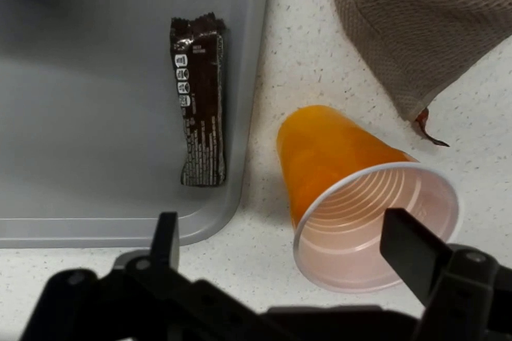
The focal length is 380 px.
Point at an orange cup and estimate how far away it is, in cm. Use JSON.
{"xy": [326, 164], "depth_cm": 20.9}
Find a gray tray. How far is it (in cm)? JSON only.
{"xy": [31, 148], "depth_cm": 29.2}
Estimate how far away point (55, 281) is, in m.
0.11
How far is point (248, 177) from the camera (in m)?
0.32
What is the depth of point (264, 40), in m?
0.26
